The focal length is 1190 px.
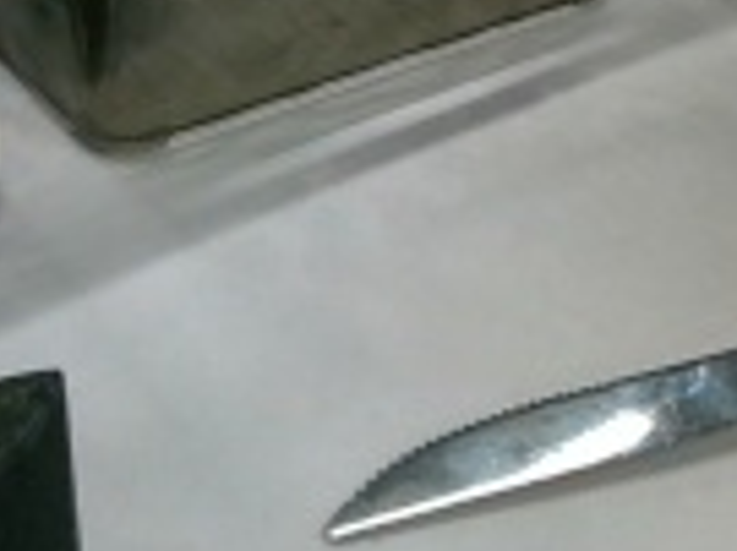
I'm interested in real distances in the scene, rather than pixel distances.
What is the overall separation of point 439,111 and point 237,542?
4.73 inches

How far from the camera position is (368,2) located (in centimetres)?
24.3

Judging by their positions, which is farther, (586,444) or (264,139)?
(264,139)

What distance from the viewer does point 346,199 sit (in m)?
0.231

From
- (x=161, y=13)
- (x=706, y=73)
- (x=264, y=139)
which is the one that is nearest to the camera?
(x=161, y=13)

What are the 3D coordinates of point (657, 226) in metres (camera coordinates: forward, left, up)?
(0.242, -0.059, 0.010)

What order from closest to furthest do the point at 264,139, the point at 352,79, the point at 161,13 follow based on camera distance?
1. the point at 161,13
2. the point at 264,139
3. the point at 352,79

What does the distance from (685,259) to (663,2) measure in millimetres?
105

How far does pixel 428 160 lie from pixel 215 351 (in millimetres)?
71

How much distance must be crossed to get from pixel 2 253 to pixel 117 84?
37 millimetres

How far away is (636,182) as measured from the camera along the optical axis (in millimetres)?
251

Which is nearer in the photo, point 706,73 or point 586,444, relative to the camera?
point 586,444

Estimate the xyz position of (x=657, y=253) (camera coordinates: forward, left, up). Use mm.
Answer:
(235, -58, 4)

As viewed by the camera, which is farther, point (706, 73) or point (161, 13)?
point (706, 73)

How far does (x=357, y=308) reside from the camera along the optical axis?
0.209 meters

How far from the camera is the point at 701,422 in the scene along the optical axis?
0.198 metres

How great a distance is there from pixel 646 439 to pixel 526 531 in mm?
30

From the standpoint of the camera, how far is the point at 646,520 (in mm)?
184

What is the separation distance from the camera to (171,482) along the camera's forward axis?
17.5 centimetres

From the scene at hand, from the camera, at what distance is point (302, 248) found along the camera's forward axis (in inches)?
8.59

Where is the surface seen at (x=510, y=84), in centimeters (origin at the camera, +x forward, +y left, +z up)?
(27.1, -3.3, 4.3)

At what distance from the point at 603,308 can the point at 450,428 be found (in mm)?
46

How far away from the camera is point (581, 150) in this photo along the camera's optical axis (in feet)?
0.843
